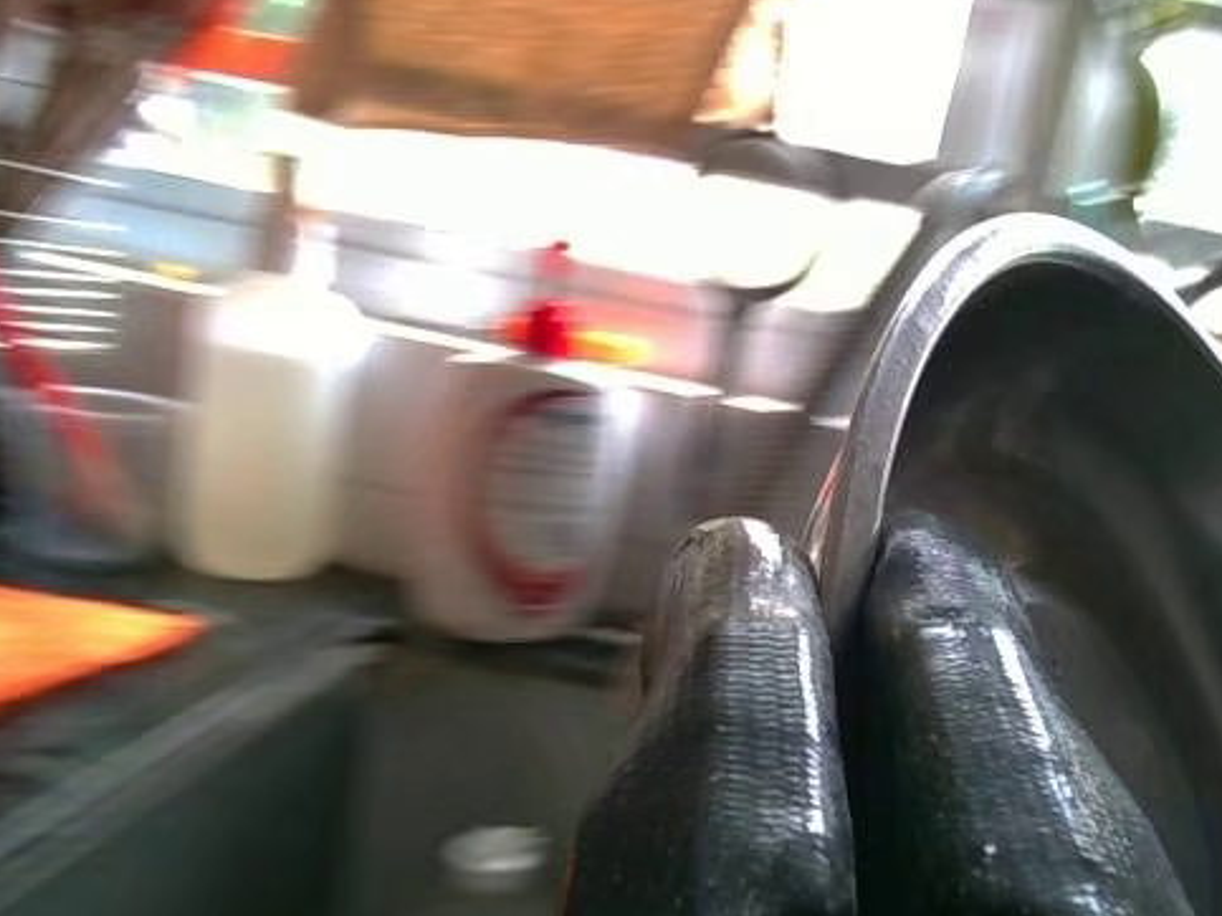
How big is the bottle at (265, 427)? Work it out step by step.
Real span ≈ 14.5 cm
Edges: (244, 577), (287, 274)
Apparent span = sqrt((287 - 244)^2 + (577 - 274)^2) = 306 px
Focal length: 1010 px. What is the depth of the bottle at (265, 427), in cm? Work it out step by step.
Distance = focal length * real span / apparent span = 1010 * 14.5 / 306 = 47.9 cm
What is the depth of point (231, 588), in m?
0.466
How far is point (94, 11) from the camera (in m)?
0.408
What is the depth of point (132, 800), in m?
0.299
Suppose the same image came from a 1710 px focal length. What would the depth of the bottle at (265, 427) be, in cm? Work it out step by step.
Distance = focal length * real span / apparent span = 1710 * 14.5 / 306 = 81.0 cm
